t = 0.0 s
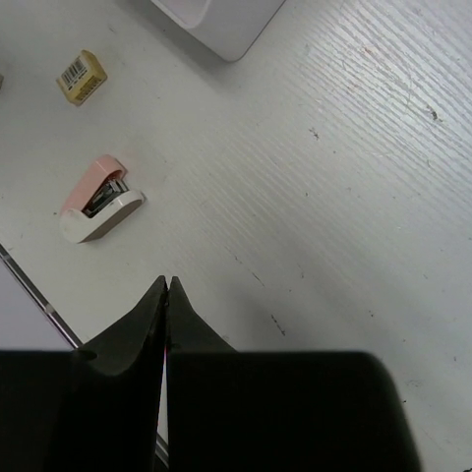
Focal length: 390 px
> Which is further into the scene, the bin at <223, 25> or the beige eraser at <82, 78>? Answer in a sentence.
From the camera's viewpoint, the farther of the bin at <223, 25> and the beige eraser at <82, 78> is the beige eraser.
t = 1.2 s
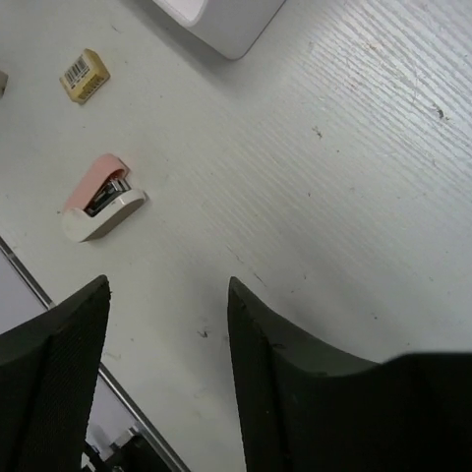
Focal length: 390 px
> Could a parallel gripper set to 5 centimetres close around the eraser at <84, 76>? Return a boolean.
True
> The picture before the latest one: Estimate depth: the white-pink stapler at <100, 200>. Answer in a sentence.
The camera depth at the white-pink stapler at <100, 200> is 27.7 centimetres.
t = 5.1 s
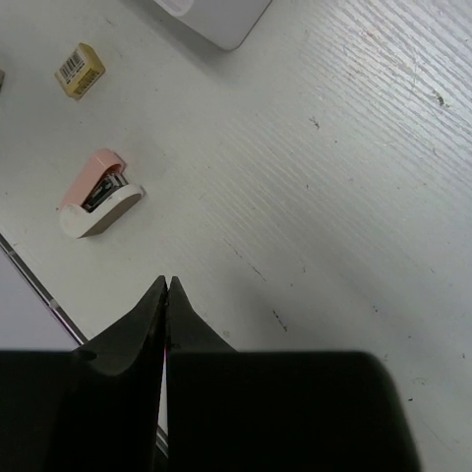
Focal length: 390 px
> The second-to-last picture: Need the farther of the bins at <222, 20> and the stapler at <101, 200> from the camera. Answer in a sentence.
Of the bins at <222, 20> and the stapler at <101, 200>, the one farther from the camera is the stapler.
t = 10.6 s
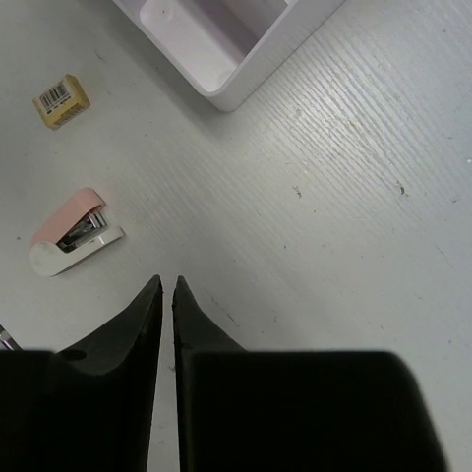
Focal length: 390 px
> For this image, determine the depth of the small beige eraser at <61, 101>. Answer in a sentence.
From the lens, the small beige eraser at <61, 101> is about 25.9 centimetres away.
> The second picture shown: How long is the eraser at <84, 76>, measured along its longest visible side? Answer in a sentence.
The longest visible dimension of the eraser at <84, 76> is 3.5 centimetres.
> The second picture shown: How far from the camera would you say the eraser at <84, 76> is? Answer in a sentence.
The eraser at <84, 76> lies at roughly 27.5 centimetres from the camera.
